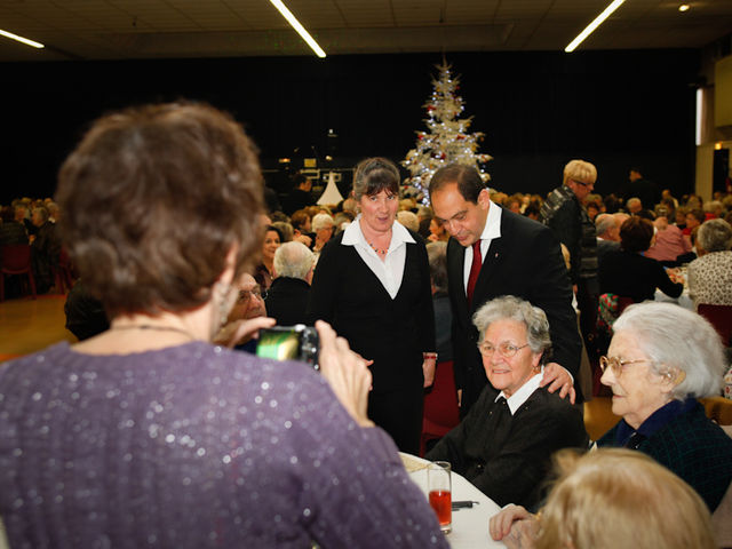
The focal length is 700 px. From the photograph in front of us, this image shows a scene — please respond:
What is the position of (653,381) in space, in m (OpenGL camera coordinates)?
(0.80, -0.30, -1.93)

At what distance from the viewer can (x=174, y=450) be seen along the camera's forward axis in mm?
757

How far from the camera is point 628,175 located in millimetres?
17362

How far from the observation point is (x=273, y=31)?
48.2ft

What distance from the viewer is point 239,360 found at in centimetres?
79

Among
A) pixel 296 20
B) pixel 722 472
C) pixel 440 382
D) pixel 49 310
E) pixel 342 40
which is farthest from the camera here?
pixel 342 40

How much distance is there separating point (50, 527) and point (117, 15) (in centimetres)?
1369

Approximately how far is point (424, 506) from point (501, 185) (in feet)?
57.7

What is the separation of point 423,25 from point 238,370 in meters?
14.6

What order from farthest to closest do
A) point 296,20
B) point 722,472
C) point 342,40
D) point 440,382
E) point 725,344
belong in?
1. point 342,40
2. point 296,20
3. point 725,344
4. point 440,382
5. point 722,472

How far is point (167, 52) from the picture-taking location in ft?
53.0

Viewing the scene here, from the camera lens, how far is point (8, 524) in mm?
809

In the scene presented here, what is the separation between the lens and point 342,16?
12807 millimetres

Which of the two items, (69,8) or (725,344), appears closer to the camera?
(725,344)

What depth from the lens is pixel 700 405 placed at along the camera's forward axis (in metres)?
1.89

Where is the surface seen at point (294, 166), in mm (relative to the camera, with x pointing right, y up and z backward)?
(-1680, 2545, -16619)

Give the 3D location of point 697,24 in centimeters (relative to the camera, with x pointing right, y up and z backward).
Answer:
(657, 496, -1377)

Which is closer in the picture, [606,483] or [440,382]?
[606,483]

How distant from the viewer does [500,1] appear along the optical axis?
11868mm

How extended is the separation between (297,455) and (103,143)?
0.42m

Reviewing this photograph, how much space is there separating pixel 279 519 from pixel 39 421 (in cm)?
29

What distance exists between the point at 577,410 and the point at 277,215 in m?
5.31

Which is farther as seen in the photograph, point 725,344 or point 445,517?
point 725,344
